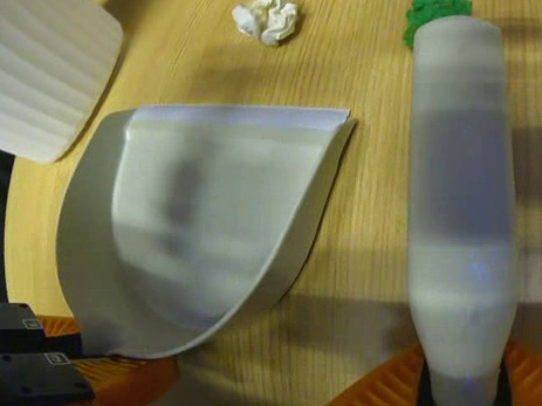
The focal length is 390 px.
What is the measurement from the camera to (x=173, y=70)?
278 millimetres

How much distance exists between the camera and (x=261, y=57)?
0.23 meters

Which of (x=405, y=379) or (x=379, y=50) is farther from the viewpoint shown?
(x=379, y=50)

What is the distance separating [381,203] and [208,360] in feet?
0.46

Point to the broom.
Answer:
[460, 179]

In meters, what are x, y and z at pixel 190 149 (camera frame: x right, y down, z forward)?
(-0.053, -0.037, 0.239)

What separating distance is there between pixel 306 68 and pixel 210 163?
0.08m

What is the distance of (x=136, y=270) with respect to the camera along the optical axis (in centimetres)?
25.0

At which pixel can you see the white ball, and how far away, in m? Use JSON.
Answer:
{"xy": [278, 18], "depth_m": 0.217}

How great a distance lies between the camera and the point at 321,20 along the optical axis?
0.21m

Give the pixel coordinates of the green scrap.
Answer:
(434,6)

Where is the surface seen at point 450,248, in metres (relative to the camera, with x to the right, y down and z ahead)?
(0.048, 0.014, 0.095)

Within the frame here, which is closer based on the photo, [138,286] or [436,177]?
[436,177]

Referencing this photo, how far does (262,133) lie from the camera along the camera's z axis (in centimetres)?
20.9

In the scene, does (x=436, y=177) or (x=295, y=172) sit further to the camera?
(x=295, y=172)

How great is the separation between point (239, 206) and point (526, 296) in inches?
5.88

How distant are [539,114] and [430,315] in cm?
11.4

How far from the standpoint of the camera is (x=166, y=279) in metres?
0.23

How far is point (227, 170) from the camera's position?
0.22 meters

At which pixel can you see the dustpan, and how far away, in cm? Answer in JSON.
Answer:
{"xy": [203, 226], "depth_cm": 22.2}

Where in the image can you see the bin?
(27, 56)

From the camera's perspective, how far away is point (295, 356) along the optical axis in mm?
175
